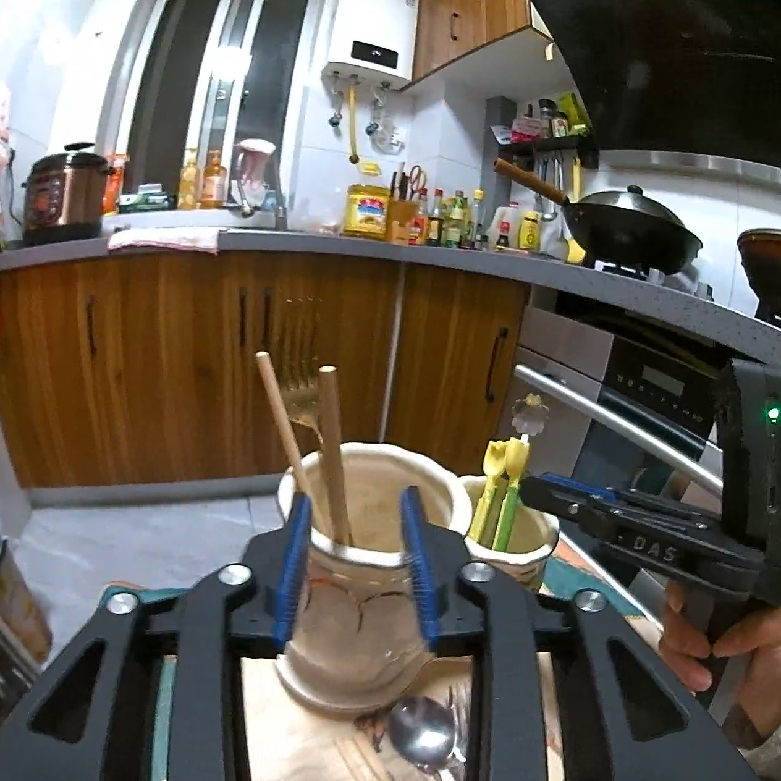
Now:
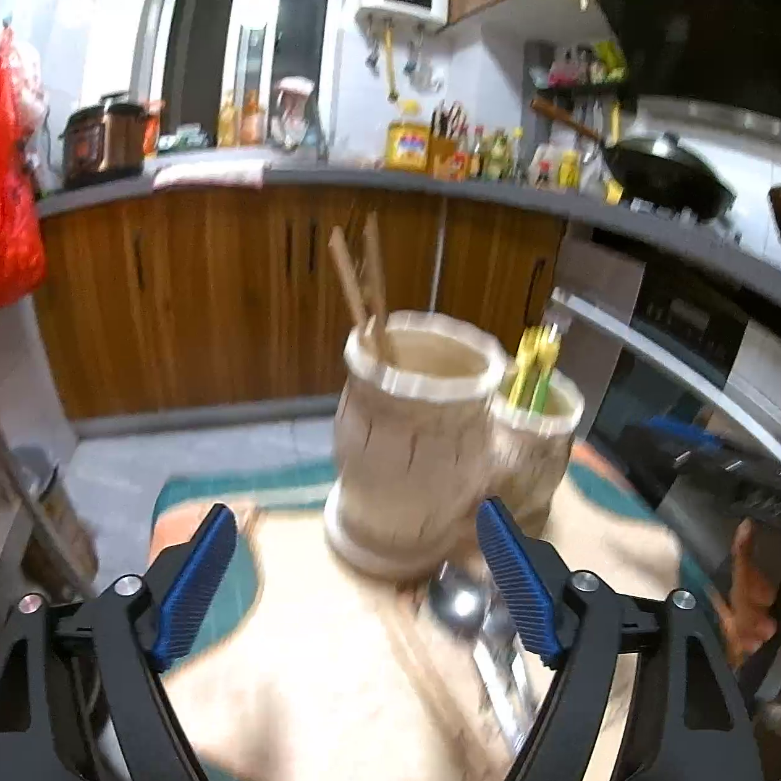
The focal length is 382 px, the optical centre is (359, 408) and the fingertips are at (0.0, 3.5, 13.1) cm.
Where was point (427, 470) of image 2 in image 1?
[379, 630]
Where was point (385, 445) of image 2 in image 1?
[329, 606]
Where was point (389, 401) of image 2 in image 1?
[330, 563]
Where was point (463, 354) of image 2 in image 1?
[424, 478]
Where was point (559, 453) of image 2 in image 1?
[534, 573]
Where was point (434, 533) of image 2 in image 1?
[393, 672]
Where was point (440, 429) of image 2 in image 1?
[392, 589]
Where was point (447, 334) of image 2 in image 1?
[402, 457]
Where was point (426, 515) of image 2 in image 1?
[383, 660]
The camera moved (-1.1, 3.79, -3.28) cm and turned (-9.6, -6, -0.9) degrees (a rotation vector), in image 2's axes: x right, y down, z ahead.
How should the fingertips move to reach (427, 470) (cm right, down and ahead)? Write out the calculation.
In image 1: (379, 630)
Lens distortion: too large to triangulate
Depth ≈ 18.5 cm
Right of the camera = (x − centre x) × depth / focal length = (427 − 359) × 18.5 / 382 = 3.3 cm
Down from the camera = (y − centre y) × depth / focal length = (470 − 408) × 18.5 / 382 = 3.0 cm
Offset = (right, down, depth) − fingertips = (3.3, 3.0, 18.5) − (0.0, 3.5, 13.1) = (3.3, -0.5, 5.4) cm
Between the fingers? no
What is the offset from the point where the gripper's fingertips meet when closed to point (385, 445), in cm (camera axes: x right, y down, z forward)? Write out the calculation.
In image 1: (329, 606)
Lens distortion: too large to triangulate
Depth ≈ 18.5 cm
Right of the camera = (x − centre x) × depth / focal length = (385 − 359) × 18.5 / 382 = 1.3 cm
Down from the camera = (y − centre y) × depth / focal length = (445 − 408) × 18.5 / 382 = 1.8 cm
Offset = (right, down, depth) − fingertips = (1.3, 1.8, 18.5) − (0.0, 3.5, 13.1) = (1.3, -1.7, 5.4) cm
Between the fingers? no
